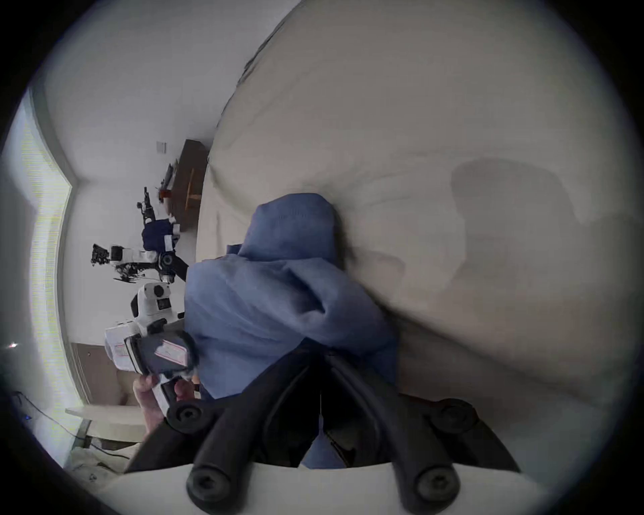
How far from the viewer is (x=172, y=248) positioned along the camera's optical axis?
1.15 m

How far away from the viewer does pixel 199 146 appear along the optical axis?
48.99 inches

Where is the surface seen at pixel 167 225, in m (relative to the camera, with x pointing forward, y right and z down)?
(1.093, -1.135, -0.237)

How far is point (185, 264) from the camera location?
135.5 centimetres

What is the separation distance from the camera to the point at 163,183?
4.213 feet

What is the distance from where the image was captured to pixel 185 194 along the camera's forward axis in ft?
3.86

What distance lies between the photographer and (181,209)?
4.056ft

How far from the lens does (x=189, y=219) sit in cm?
139.5

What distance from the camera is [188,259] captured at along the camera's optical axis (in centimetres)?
172.4

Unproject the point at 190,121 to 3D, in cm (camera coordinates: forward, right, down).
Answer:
(99.0, -102.1, -105.4)

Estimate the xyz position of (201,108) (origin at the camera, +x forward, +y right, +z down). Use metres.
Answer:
(0.906, -0.865, -1.078)

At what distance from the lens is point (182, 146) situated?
1.21m
